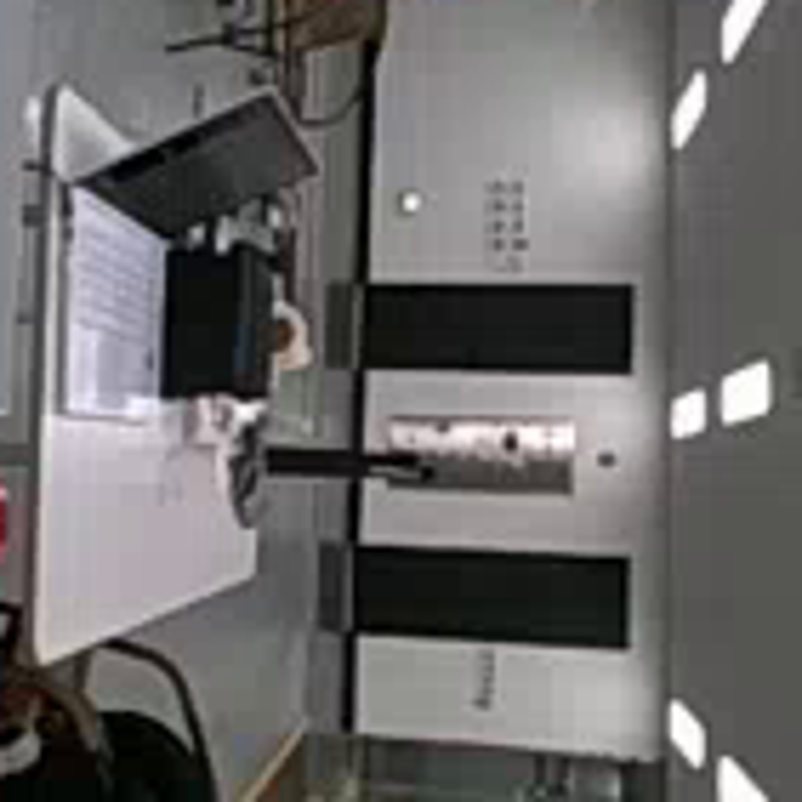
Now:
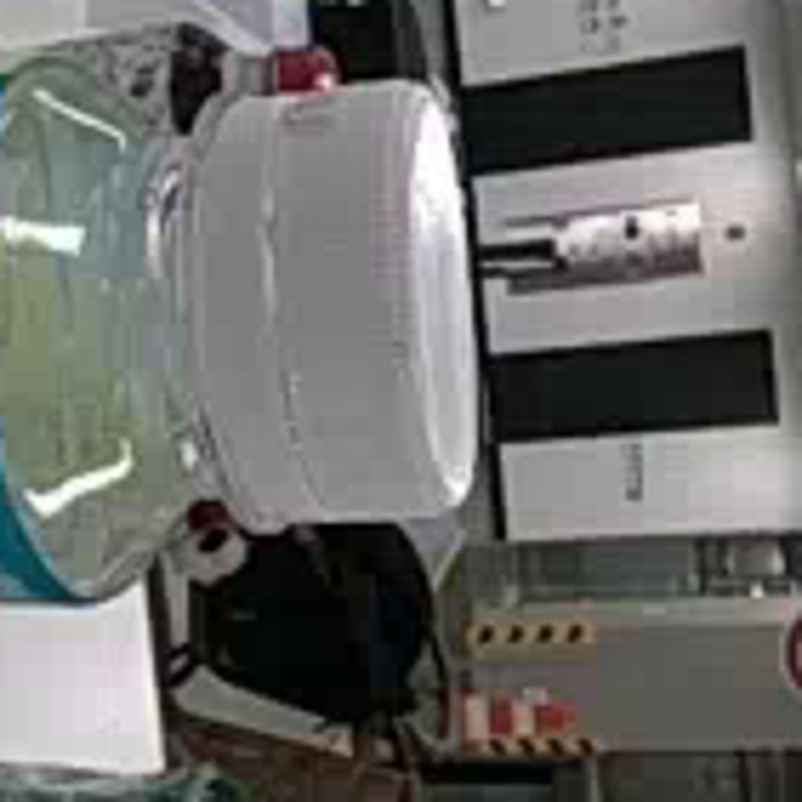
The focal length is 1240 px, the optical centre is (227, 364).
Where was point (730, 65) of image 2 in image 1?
[618, 301]
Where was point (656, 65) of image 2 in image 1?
[552, 290]
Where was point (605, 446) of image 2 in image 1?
[460, 650]
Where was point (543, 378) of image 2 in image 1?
[407, 574]
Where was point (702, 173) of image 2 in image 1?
[582, 398]
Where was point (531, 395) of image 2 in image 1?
[394, 590]
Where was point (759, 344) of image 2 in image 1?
[617, 570]
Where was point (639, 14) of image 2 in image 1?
[540, 241]
